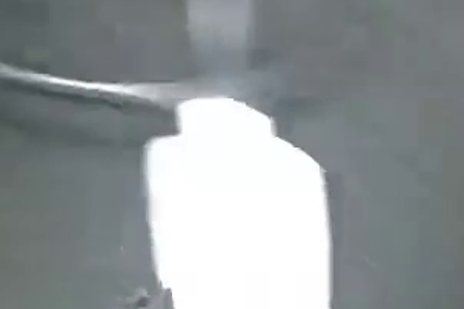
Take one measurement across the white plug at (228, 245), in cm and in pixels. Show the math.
Actual span ≈ 4.0 cm
Edge pixels: (154, 251), (329, 238)
Span in the image = √((329 − 154)² + (251 − 238)²) = 175 px
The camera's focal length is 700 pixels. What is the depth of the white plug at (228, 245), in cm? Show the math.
Depth = focal length × actual span / span in the image = 700 × 4.0 / 175 = 16.0 cm
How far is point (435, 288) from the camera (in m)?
0.168
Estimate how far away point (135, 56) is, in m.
0.145
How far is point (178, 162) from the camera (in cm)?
15.1
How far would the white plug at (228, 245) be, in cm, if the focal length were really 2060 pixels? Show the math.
Depth = focal length × actual span / span in the image = 2060 × 4.0 / 175 = 47.1 cm
